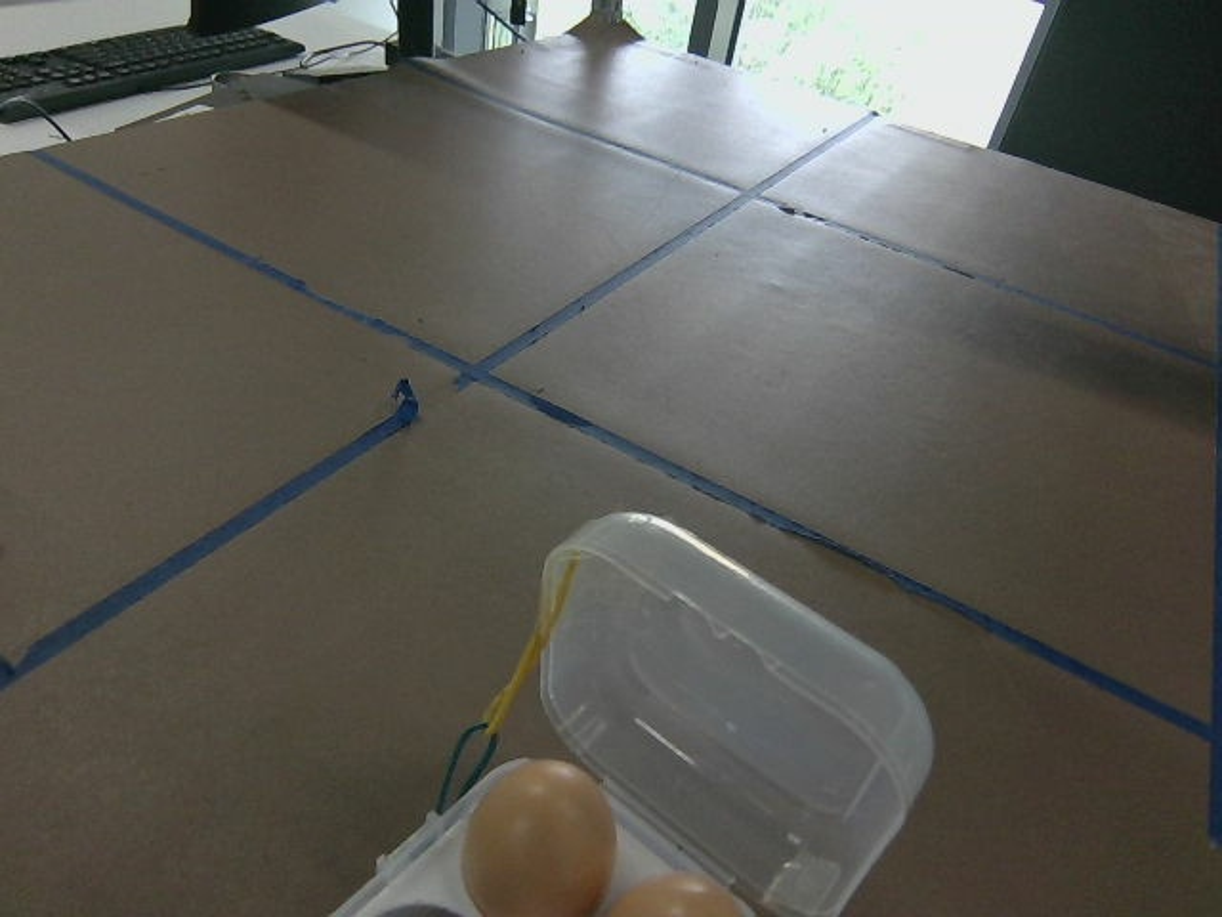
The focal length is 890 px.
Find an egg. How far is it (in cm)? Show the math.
Position in the image: (541, 831)
Endpoints: (464, 838), (615, 838)
Size in the image = 615 - 464 = 151 px
Real size: about 4.0 cm
Distance from the camera = focal length * real size / size in the image = 890 * 4.0 / 151 = 23.6 cm
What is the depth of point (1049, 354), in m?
0.636
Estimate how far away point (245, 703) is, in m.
0.316
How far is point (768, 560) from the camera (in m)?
0.417
